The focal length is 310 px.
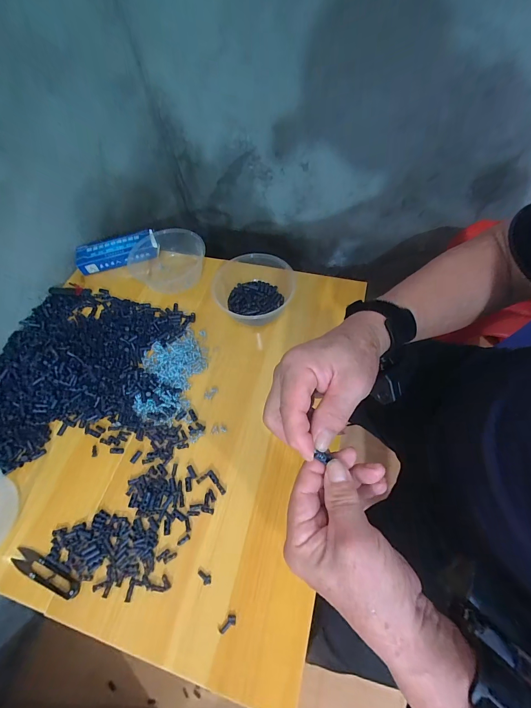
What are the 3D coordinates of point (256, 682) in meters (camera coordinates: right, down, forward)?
(-0.009, 0.339, 0.315)

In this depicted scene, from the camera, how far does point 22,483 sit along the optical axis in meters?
0.427

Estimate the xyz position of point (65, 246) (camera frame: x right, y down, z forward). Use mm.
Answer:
(-427, -230, 652)

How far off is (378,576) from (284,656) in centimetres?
23.4

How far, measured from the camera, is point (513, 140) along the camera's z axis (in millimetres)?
677

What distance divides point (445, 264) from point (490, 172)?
647 mm

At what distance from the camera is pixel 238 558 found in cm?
37.0

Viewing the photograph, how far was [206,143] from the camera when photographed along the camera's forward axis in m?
0.753

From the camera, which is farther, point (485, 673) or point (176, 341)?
point (176, 341)

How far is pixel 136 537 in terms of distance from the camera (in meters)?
0.384

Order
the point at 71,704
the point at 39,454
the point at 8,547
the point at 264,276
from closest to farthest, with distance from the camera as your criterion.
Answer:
the point at 8,547, the point at 39,454, the point at 264,276, the point at 71,704

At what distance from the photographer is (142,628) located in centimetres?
34.1

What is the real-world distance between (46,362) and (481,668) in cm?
58.5

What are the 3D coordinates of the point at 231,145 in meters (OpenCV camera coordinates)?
(-0.082, -0.507, 0.741)

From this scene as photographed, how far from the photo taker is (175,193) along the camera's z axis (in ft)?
2.786

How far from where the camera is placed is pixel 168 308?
1.854 feet

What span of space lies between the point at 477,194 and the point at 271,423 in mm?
876

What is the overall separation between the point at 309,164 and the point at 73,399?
735mm

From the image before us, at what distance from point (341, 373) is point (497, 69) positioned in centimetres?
74.5

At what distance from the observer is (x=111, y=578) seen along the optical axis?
36.6cm

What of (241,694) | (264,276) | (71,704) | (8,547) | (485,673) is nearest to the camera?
(485,673)

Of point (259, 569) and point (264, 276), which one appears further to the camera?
point (264, 276)

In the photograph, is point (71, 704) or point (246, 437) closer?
point (246, 437)
